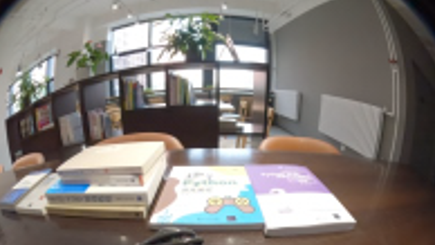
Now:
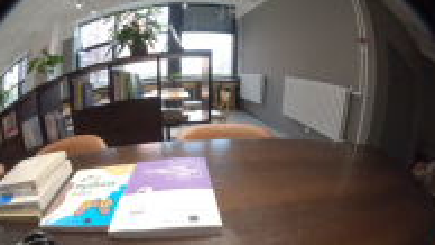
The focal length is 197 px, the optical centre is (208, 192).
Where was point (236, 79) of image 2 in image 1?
[270, 95]
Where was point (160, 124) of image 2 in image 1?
[217, 133]
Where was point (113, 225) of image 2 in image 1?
[269, 223]
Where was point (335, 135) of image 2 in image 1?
[370, 153]
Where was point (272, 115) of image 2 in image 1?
[308, 132]
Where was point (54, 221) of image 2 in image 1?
[178, 218]
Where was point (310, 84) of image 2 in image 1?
[346, 102]
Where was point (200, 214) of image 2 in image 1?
[339, 213]
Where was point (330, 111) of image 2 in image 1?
[366, 130]
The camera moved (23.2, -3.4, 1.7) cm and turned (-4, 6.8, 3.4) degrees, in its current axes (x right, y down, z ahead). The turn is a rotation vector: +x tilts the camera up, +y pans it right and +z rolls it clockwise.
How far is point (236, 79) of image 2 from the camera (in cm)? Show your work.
Match in image 1: (270, 95)
Lens distortion: too large to triangulate
Depth by eye: about 506.7 cm
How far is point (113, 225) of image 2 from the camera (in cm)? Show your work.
Match in image 1: (269, 223)
Lens distortion: too large to triangulate
Depth by eye: about 31.0 cm
